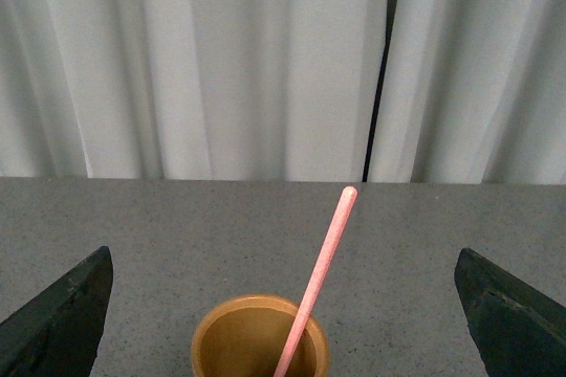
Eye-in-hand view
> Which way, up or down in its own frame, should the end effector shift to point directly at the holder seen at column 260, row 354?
You'd move down.
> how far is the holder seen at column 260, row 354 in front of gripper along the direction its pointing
Close to 117 millimeters.
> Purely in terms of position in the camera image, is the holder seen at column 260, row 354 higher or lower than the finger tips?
The holder seen at column 260, row 354 is lower in the camera image.
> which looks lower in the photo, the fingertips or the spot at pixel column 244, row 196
The fingertips are lower in the photo.
